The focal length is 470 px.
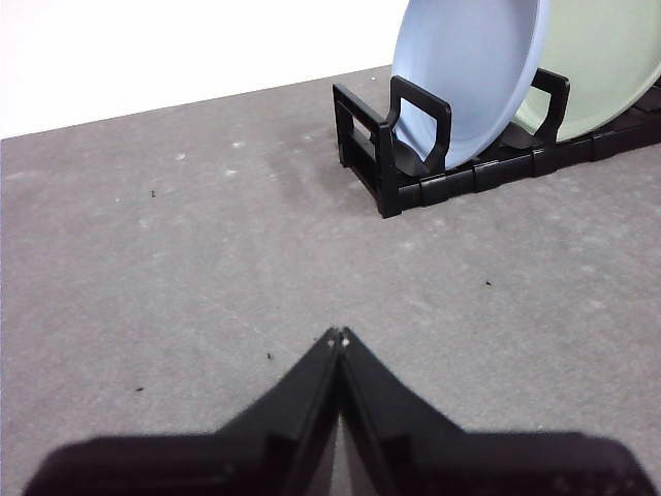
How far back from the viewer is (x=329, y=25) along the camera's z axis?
68.4 centimetres

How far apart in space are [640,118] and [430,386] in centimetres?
34.9

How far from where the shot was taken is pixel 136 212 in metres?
0.426

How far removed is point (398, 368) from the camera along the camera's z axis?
253 millimetres

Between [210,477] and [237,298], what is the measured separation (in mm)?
268

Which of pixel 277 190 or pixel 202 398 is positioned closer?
pixel 202 398

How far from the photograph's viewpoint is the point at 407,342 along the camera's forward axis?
26.7 centimetres

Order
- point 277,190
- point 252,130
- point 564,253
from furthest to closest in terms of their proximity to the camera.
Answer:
point 252,130 > point 277,190 > point 564,253

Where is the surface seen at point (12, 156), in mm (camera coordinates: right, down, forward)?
(-395, -112, 571)

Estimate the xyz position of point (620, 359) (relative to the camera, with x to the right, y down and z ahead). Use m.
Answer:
(0.145, 0.057, 0.243)

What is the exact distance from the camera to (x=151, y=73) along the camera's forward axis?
25.49 inches

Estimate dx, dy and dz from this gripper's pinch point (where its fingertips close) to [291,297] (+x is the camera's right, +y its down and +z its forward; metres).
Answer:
(-0.031, 0.005, 0.177)

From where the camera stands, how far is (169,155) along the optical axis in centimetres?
52.6

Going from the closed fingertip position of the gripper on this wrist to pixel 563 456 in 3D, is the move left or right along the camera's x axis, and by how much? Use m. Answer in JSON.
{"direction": "right", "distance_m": 0.026}

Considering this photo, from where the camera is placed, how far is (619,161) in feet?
1.360

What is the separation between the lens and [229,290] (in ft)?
1.054

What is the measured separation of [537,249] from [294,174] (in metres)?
0.237

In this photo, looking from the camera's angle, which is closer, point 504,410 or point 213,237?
point 504,410

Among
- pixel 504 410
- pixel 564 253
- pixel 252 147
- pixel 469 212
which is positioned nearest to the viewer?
pixel 504 410

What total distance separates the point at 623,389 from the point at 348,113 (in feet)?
1.008

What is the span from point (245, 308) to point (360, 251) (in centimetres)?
9.4

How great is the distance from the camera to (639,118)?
42.7 cm

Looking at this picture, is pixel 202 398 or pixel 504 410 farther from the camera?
pixel 202 398

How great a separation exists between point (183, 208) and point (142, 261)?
7.9 centimetres

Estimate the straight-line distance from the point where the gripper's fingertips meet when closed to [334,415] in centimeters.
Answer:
2.3

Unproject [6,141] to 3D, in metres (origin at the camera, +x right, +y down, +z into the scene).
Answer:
(-0.438, -0.142, 0.620)

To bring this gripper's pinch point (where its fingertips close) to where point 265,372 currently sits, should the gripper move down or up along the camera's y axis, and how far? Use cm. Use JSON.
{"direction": "down", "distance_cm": 4.2}
